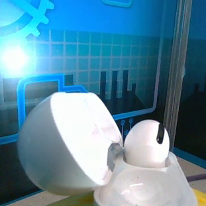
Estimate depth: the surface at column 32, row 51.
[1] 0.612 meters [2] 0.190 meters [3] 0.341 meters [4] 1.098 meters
[1] 0.612 meters
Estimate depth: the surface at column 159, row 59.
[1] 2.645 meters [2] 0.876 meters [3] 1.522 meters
[2] 0.876 meters
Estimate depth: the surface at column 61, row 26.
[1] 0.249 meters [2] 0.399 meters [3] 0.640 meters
[3] 0.640 meters
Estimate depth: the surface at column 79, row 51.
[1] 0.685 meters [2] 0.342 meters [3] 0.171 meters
[1] 0.685 meters
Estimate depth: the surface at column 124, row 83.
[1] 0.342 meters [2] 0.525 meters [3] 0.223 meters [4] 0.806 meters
[4] 0.806 meters
